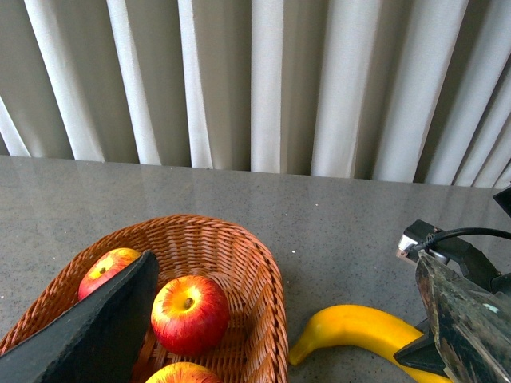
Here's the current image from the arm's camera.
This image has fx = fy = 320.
What's the distance from the claw tips to the banana at <370, 329>? Round it. Reply in plain English.
=> My estimate: 27 cm.
What's the distance from the claw tips to the basket apple at <190, 315>? Round it. Reply in plain English.
=> My estimate: 20 cm.
What's the distance from the claw tips to the woven basket at <197, 245>? Round it. Reply in plain English.
=> My estimate: 33 cm.
